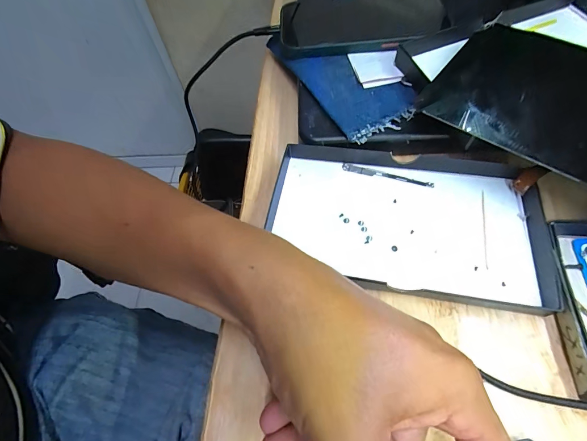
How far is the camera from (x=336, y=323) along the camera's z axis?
12.3 centimetres

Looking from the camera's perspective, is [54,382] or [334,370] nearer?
[334,370]

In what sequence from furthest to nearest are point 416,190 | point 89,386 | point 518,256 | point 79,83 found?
1. point 79,83
2. point 89,386
3. point 416,190
4. point 518,256

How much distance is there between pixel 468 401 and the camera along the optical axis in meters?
0.12

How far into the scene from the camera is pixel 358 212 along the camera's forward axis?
230mm

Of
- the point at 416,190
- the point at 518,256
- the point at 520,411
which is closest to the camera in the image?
the point at 520,411

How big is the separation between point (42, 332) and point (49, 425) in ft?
0.28

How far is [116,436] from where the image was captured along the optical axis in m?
0.28

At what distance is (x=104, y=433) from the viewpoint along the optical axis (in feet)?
0.92

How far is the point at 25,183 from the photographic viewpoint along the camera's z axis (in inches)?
8.16

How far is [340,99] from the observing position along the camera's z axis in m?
0.26

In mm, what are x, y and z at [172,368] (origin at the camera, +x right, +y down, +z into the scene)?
(-112, 137, 300)

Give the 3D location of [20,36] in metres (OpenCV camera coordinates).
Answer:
(-0.761, -0.511, 0.901)

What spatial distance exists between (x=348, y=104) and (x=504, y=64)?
16.6 cm

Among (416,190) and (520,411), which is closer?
(520,411)

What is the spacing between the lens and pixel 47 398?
0.30 m

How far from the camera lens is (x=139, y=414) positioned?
0.28 metres

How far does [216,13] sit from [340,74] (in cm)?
69.3

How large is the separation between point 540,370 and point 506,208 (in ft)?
0.34

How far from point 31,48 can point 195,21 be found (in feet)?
1.70

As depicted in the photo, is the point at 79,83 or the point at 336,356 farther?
the point at 79,83

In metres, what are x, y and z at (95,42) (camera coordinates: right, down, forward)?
(-0.552, -0.494, 0.901)
